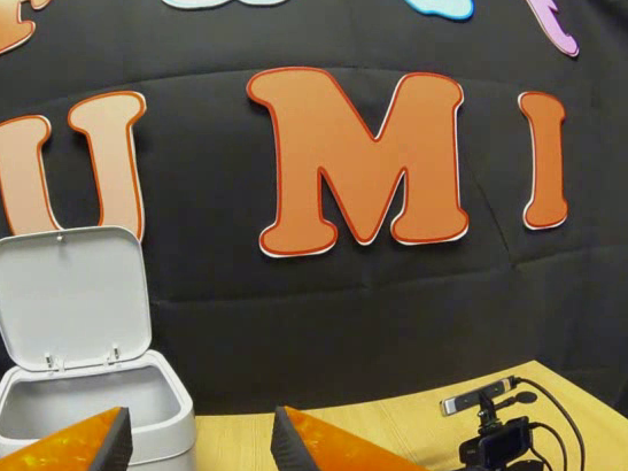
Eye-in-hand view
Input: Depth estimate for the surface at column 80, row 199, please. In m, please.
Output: roughly 0.541 metres
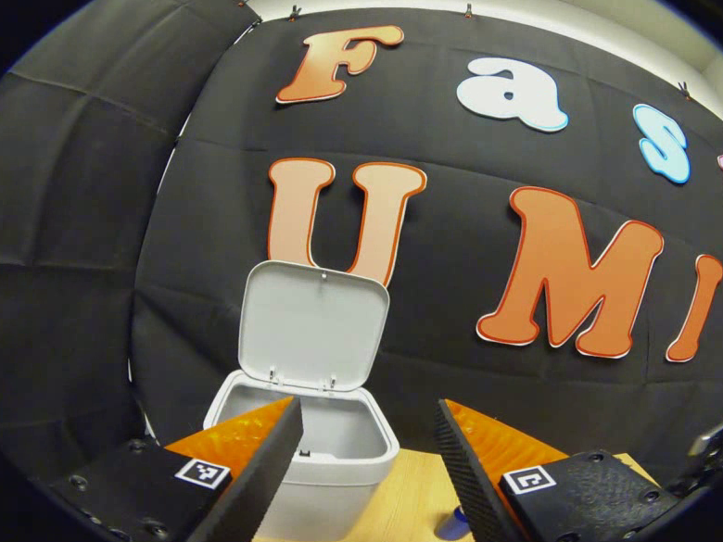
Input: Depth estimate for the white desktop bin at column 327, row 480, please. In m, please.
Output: roughly 0.256 metres
